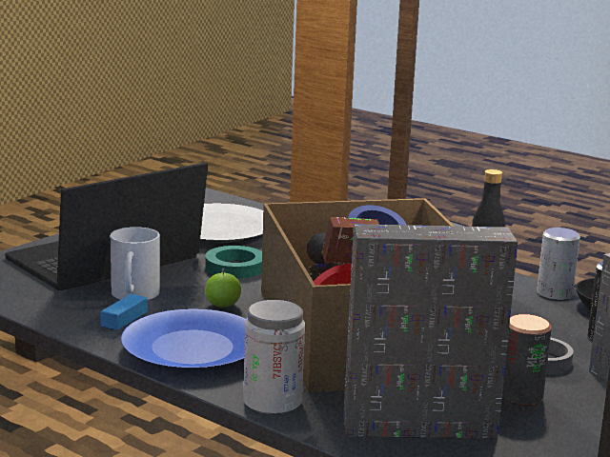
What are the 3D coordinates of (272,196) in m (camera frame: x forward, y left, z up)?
(5.610, 0.162, 0.157)

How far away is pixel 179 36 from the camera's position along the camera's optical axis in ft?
20.483

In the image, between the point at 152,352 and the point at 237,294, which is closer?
the point at 152,352

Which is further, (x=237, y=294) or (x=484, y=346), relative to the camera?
(x=237, y=294)

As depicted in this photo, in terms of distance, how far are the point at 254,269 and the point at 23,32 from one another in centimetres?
345.3

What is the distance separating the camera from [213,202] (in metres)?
2.572

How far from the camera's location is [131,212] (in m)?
2.076

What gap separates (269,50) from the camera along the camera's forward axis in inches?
277.49

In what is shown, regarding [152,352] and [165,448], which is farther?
[165,448]

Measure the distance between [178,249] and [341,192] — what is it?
6.543 feet

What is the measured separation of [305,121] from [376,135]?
273.3 centimetres

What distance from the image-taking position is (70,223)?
78.53 inches

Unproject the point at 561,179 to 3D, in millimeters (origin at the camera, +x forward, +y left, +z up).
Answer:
(6091, -1370, 262)

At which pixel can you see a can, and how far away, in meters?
(558, 264), 2.059 meters

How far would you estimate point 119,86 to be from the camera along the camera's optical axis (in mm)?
5891

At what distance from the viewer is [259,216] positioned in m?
2.432

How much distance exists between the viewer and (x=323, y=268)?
77.10 inches

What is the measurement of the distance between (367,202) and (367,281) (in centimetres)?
55.9
